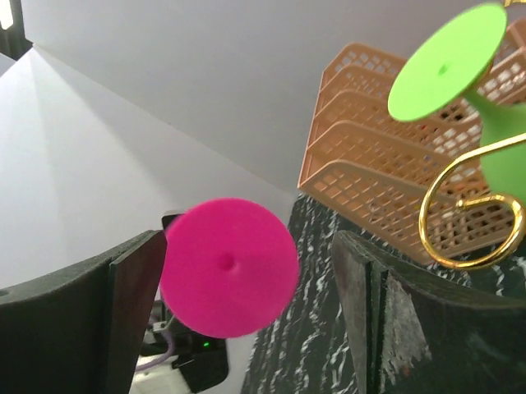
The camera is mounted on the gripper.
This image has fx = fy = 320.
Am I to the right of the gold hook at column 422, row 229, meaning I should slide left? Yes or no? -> No
